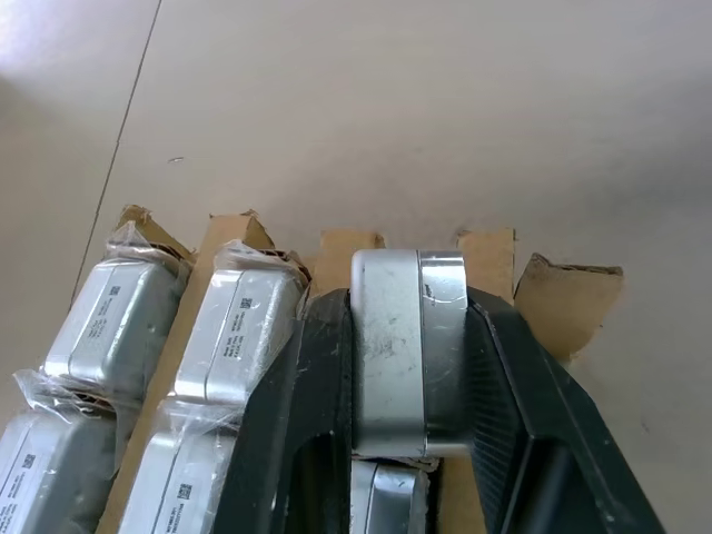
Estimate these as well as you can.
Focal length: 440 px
Q1. Length of the straight line joining pixel (248,377) and the wrapped cameras at pixel (236,335)?
A1. 0.6 inches

Q2. How far does the wrapped cameras at pixel (236,335) lie from the point of view of this shot?
[1] 10.3 inches
[2] 5.1 inches
[3] 20.8 inches
[4] 42.2 inches
A2. 2

Q3. Does pixel (521,362) lie beyond 4.1 inches of the camera?
[1] Yes
[2] No
A3. 2

Q4. At what distance from the camera does pixel (468,304) appear?
[1] 3.3 inches
[2] 0.3 inches
[3] 0.7 inches
[4] 1.5 inches
A4. 1

Q5. How far would I have to move to get from pixel (497,409) to pixel (521,362) in a straight line?
A5. 0.3 inches

